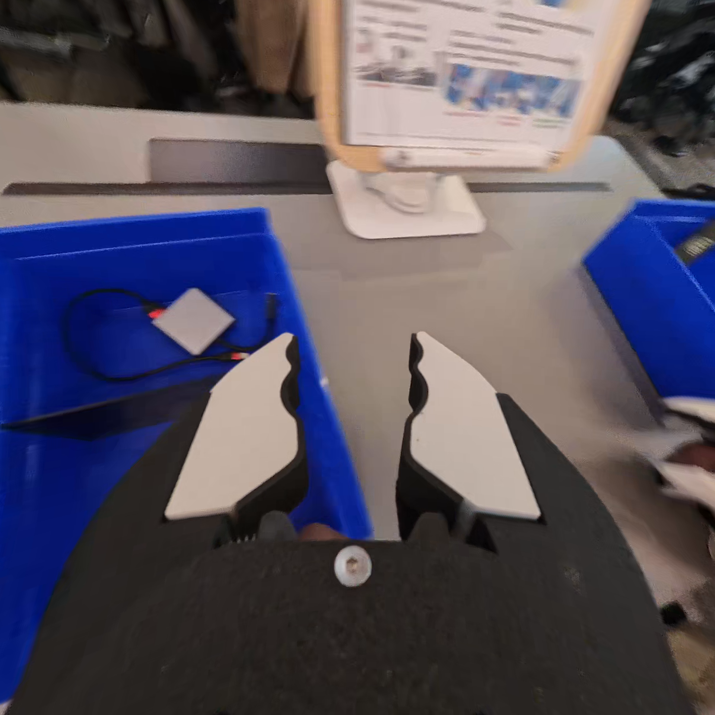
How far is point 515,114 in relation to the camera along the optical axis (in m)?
0.32

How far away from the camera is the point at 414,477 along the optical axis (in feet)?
0.23

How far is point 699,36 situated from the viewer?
7.538 feet

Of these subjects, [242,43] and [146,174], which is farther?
[242,43]

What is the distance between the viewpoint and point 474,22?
0.27 metres

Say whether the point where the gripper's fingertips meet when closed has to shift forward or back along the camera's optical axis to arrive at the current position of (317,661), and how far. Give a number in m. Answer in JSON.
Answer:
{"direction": "back", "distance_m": 0.104}

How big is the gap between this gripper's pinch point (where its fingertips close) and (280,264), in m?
0.15

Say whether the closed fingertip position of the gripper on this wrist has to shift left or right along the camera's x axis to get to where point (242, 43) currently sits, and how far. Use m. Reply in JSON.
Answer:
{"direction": "left", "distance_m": 0.440}

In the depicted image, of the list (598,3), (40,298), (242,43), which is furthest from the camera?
(242,43)

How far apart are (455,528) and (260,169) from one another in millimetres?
520

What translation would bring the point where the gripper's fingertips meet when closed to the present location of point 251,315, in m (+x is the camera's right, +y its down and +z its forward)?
(-0.119, -0.038, 0.197)

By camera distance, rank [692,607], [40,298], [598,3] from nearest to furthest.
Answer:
[40,298], [598,3], [692,607]

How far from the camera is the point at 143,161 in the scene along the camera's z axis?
1.343 ft

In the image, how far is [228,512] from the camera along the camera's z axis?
61mm

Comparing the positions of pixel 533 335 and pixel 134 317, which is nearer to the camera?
pixel 134 317

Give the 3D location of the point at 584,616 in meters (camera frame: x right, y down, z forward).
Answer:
(0.035, 0.040, 0.047)

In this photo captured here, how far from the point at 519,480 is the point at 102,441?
1.083ft

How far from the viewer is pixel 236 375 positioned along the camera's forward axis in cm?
9.8

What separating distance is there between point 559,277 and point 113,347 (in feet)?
1.94

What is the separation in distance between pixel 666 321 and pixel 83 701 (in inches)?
21.89

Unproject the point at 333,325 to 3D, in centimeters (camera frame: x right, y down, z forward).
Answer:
(-2.9, -3.8, 35.7)

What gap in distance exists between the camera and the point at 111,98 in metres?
1.48

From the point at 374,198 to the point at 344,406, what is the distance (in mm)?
328

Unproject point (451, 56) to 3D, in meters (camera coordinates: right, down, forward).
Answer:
(0.087, -0.278, 0.277)

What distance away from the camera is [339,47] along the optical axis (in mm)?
249

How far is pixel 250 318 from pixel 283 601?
12.76 inches

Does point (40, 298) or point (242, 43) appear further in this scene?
point (242, 43)
